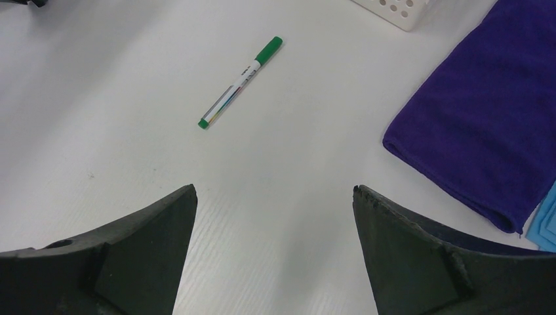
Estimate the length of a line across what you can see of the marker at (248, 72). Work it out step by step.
Real size ≈ 14.1 cm
Edges: (201, 127), (280, 38)
Size in pixels = √((280 - 201)² + (127 - 38)²) = 119 px
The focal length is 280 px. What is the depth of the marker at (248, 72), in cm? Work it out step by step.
Distance = focal length · real size / size in pixels = 280 · 14.1 / 119 = 33.2 cm
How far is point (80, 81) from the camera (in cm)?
33.4
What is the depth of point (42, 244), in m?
0.273
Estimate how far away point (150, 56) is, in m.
0.342
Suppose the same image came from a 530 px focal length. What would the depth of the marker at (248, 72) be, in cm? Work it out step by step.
Distance = focal length · real size / size in pixels = 530 · 14.1 / 119 = 62.8 cm
